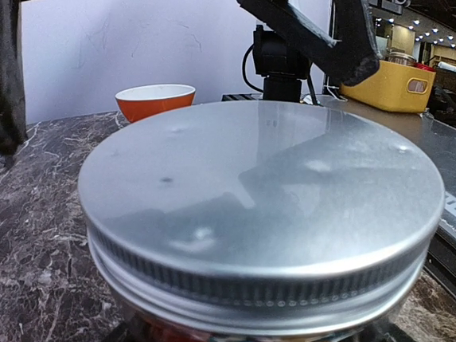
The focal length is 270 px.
<question>In your own frame, how far and which ways do you need to move to touch the lid located at (243,212)?</question>
<answer>Left: 0.3 centimetres; up: 6.5 centimetres; back: 2.6 centimetres</answer>
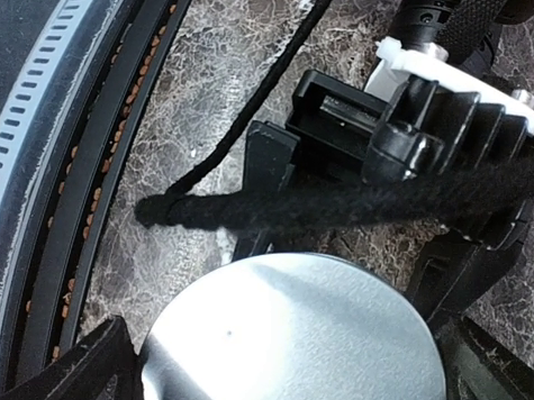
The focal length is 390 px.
<question>In your own frame, how far and which ways do you need to move to touch the silver metal lid located at (301,334)?</question>
<answer>Right: 0.4 centimetres; up: 0.4 centimetres; back: 0.0 centimetres</answer>
